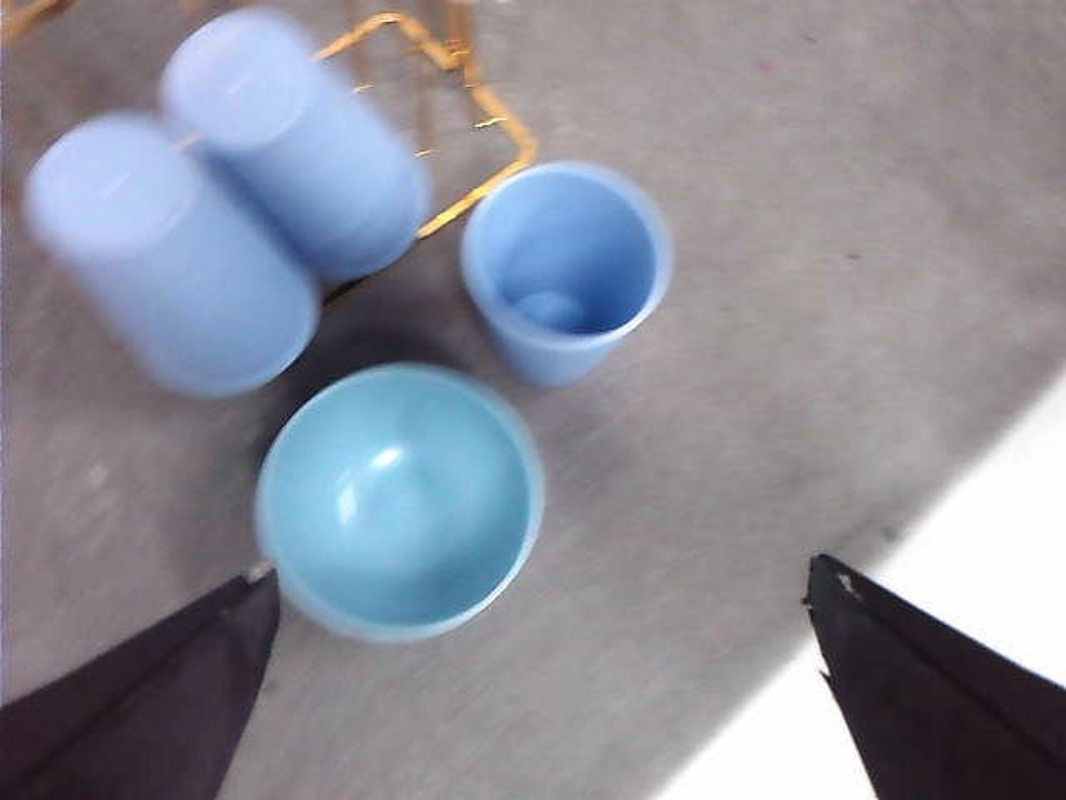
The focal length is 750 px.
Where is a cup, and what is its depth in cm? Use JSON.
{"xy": [209, 300], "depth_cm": 29.1}
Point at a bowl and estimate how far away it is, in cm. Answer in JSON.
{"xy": [402, 490], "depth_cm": 37.7}
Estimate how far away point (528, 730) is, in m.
0.360
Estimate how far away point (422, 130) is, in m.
0.444
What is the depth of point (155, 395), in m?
0.390
